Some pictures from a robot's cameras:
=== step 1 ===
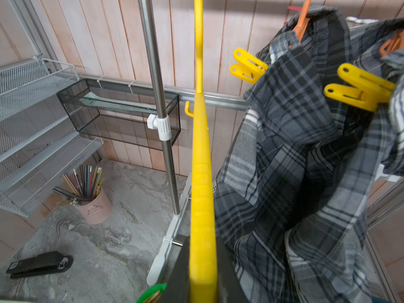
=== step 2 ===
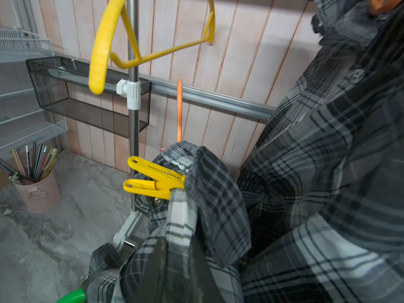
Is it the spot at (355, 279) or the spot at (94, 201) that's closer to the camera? Between the spot at (355, 279) and the spot at (94, 201), the one more in the foreground is the spot at (355, 279).
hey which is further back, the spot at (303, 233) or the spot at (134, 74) In this photo, of the spot at (303, 233) and the spot at (134, 74), the more distant one is the spot at (134, 74).
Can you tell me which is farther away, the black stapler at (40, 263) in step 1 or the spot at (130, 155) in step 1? Of the black stapler at (40, 263) in step 1 and the spot at (130, 155) in step 1, the one sitting further away is the spot at (130, 155) in step 1.
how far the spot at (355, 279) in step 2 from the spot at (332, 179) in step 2 Measured in 3D, the distance from the spot at (355, 279) in step 2 to the spot at (332, 179) in step 2 is 10 cm.
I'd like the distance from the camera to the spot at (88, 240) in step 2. The spot at (88, 240) in step 2 is at a depth of 45 cm.
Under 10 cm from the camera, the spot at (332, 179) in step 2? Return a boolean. false
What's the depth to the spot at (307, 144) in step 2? Looking through the camera, the spot at (307, 144) in step 2 is about 23 cm away.
